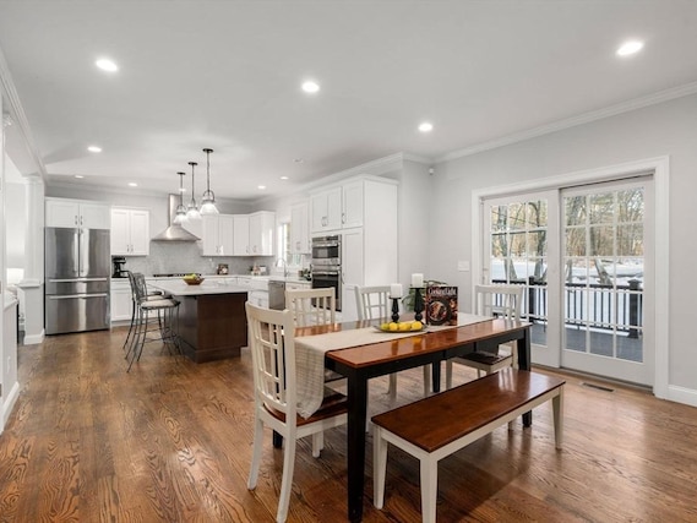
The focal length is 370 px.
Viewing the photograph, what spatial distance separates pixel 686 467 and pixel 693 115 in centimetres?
270

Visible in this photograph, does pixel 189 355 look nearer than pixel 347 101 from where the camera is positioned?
No

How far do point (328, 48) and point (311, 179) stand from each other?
3.93 meters

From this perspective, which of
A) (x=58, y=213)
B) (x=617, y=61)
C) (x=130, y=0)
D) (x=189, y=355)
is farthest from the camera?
(x=58, y=213)

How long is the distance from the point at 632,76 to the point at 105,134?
5058 mm

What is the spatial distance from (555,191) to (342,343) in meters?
3.19

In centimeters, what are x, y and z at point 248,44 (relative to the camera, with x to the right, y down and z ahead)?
(-66, -143, 248)

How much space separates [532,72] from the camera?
2.83 m

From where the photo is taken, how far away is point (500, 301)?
15.7 ft

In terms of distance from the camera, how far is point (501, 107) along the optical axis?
346 cm

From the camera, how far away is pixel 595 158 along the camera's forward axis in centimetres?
362

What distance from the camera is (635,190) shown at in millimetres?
3520

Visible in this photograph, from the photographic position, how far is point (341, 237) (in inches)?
205

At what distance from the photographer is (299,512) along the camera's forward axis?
1.82 m

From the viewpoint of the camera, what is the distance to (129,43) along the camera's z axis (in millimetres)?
2452

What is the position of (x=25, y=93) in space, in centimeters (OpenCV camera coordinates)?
(-271, -141, 316)

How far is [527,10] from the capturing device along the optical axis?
212 centimetres

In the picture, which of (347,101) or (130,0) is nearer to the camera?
(130,0)

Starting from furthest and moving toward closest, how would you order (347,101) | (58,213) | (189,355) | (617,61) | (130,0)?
(58,213) → (189,355) → (347,101) → (617,61) → (130,0)

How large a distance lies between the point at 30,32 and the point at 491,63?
119 inches

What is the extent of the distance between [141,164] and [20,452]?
13.4 feet

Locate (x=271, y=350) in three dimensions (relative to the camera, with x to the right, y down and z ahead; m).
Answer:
(-0.37, 0.43, 1.81)

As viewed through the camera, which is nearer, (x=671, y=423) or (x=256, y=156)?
(x=671, y=423)
